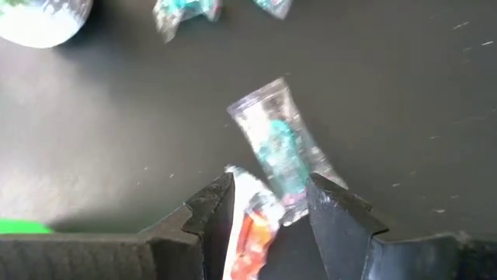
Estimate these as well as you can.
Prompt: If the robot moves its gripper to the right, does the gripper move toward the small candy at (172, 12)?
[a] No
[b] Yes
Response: [a]

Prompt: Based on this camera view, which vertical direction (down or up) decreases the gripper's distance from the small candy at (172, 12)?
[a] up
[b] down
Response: [a]

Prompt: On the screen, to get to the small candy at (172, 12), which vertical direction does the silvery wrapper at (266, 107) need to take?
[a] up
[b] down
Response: [a]

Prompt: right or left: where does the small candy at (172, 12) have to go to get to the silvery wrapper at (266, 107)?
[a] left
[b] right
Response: [b]

